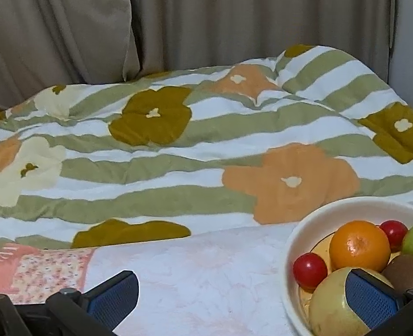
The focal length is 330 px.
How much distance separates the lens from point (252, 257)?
0.327m

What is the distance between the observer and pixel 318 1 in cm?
114.7

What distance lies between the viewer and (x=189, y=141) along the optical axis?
83.1cm

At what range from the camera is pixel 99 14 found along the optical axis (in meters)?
1.004

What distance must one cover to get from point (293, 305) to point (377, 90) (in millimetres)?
846

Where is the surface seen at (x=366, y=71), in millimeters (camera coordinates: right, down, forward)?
(495, -318, 927)

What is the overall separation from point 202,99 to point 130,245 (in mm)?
585

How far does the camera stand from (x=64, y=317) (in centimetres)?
8.1

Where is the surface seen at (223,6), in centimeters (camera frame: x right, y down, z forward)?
(5.1, -61.7, 115.4)

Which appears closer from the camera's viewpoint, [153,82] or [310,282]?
[310,282]

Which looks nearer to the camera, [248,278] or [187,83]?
[248,278]

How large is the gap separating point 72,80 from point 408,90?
1342mm

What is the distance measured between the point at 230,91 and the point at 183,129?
0.238m

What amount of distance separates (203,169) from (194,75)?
1.904 ft

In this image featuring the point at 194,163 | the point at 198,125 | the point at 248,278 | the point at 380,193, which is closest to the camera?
the point at 248,278

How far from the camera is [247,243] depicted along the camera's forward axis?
1.135ft

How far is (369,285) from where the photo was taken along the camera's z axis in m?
0.109

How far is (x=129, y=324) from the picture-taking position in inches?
11.10

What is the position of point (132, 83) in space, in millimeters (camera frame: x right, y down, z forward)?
(-256, -289, 1085)

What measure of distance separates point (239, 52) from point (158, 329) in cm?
117.5

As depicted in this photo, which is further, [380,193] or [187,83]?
[187,83]

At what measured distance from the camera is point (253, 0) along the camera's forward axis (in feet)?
3.727

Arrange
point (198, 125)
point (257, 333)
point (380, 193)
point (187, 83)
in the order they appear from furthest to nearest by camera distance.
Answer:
1. point (187, 83)
2. point (198, 125)
3. point (380, 193)
4. point (257, 333)
